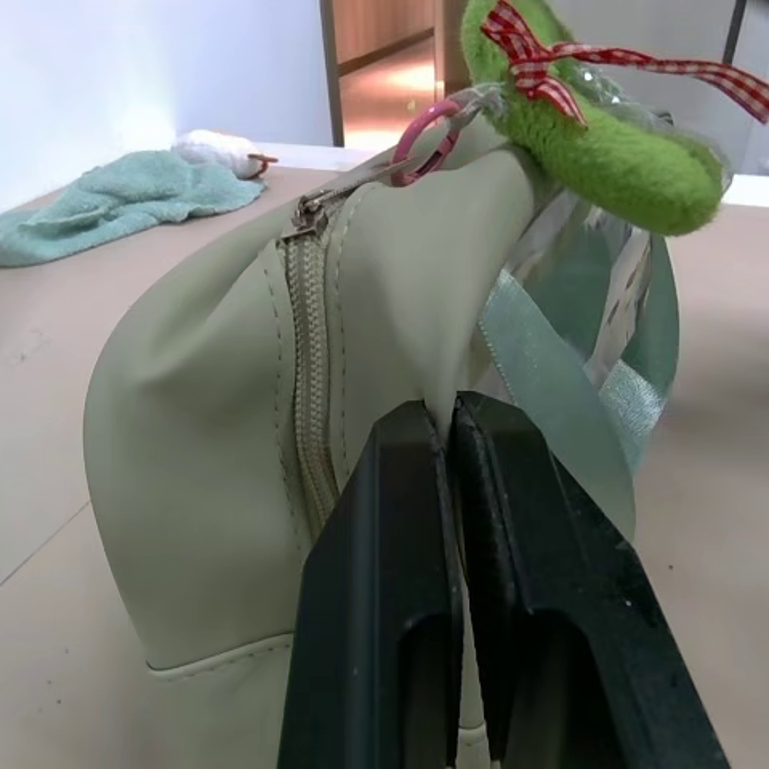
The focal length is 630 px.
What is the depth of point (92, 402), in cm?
13.9
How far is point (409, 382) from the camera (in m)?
0.101
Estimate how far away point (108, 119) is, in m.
0.728
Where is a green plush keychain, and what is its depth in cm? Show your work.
Location: (659, 180)
Opposite edges: (469, 71), (721, 159)
Size in the image = sqrt((721 - 469)^2 + (159 - 71)^2) = 267 px
Real size ≈ 5.8 cm
Distance from the camera = focal length * real size / size in the image = 630 * 5.8 / 267 = 13.7 cm
